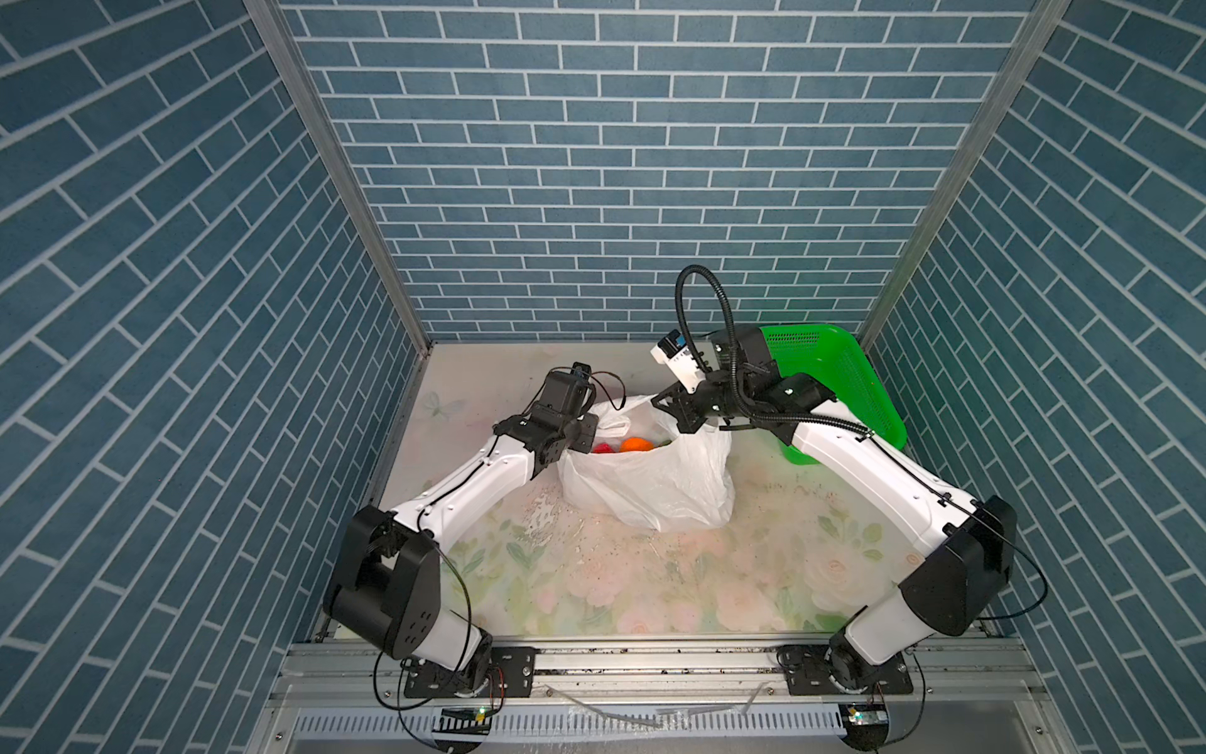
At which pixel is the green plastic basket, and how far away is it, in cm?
(869, 400), 104.3 cm
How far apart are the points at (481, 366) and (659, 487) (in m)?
0.613
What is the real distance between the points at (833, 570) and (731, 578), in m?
0.195
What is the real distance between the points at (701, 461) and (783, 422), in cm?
25.9
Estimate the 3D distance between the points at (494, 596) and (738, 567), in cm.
45.3
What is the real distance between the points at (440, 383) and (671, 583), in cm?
73.1
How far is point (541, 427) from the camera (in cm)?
63.2
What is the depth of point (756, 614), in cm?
81.5
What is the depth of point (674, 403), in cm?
67.7
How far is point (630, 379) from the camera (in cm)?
117.6
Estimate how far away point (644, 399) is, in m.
0.773
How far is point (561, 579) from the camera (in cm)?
85.4
